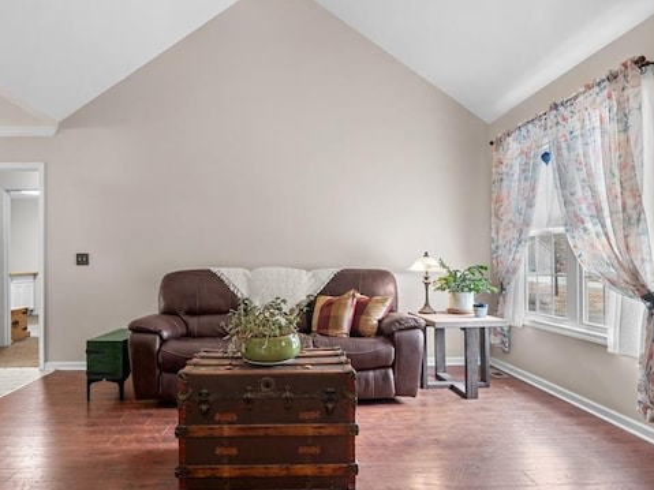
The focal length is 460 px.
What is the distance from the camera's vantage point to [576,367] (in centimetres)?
350

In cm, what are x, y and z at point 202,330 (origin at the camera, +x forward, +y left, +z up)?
(390, 109, -75)

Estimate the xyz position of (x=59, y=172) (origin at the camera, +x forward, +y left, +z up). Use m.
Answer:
(4.36, 2.66, 0.72)

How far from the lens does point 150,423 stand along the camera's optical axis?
294 cm

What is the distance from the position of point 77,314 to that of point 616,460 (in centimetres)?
444

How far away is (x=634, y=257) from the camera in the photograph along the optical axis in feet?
9.08

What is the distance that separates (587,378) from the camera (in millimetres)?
3375

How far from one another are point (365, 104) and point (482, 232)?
1.77 m

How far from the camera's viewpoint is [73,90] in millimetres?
4079

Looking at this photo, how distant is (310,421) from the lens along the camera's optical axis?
6.98 ft

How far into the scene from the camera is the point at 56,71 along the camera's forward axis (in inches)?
146

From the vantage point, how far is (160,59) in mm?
4480

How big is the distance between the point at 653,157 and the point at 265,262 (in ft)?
10.2

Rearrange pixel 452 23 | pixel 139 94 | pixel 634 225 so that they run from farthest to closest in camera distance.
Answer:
1. pixel 139 94
2. pixel 452 23
3. pixel 634 225

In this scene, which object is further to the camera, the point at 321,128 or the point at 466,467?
the point at 321,128

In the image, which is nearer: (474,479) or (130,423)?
(474,479)

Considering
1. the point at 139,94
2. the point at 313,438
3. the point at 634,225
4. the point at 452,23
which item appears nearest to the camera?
the point at 313,438

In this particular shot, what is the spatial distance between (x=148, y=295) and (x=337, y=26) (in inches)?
130

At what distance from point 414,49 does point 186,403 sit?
147 inches

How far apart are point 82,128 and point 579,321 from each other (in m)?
4.73

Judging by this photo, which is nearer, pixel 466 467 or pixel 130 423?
pixel 466 467

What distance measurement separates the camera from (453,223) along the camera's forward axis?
15.6 ft

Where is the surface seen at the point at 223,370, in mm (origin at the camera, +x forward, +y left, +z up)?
(2167, 507, -611)
